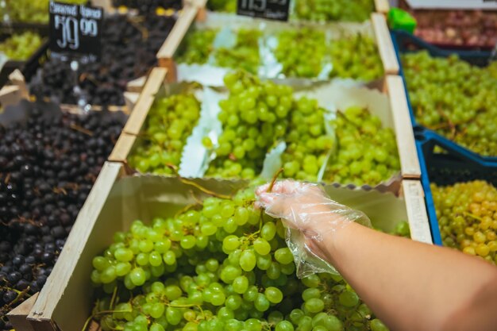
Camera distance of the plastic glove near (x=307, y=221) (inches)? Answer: approximately 27.2 in
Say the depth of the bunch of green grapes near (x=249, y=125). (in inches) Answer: approximately 37.2 in
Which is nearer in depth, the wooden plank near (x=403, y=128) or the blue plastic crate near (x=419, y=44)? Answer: the wooden plank
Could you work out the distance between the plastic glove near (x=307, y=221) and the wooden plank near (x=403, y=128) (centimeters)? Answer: approximately 32.1 cm
